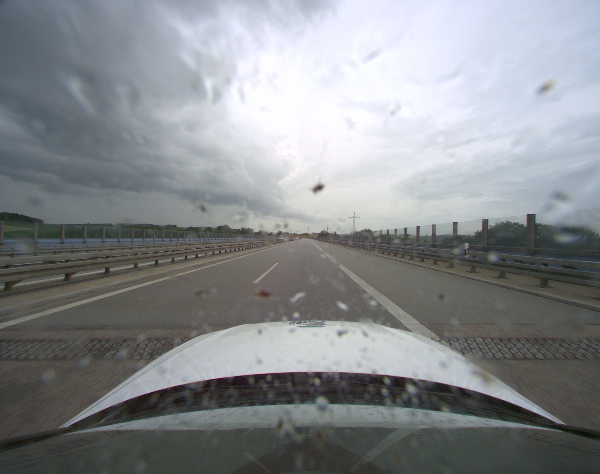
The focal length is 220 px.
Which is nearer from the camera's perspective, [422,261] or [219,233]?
[422,261]

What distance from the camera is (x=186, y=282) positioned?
303 inches

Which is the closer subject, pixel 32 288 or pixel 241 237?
pixel 32 288

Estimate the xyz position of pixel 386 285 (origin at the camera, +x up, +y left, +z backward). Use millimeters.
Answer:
(-1506, -2508, -6804)

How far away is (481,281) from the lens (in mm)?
7265

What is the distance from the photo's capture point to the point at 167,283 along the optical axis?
25.0ft

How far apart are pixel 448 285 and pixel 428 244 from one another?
8.79 meters

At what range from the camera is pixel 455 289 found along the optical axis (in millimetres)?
6251

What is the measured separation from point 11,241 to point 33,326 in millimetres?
21545

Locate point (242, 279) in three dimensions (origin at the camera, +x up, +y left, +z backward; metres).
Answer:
(-1.58, 2.23, -8.13)

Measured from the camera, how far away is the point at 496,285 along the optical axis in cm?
665

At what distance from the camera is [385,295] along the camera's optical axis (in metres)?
5.68

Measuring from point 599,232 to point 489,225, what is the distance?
12.5 ft

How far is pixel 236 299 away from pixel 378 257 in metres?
12.9

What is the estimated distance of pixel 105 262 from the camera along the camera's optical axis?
7845mm

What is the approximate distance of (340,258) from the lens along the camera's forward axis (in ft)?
51.8

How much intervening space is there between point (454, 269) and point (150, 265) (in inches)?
539

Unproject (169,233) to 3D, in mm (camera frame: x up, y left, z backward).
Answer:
(395, 21654, -36110)

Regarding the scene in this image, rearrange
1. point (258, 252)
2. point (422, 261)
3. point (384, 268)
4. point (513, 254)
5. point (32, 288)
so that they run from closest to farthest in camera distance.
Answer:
point (32, 288)
point (513, 254)
point (384, 268)
point (422, 261)
point (258, 252)

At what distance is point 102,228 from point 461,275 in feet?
105

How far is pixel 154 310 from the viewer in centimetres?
474

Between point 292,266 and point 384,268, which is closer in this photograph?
point 384,268

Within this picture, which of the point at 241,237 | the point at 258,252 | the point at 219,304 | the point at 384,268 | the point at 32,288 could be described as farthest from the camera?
the point at 241,237
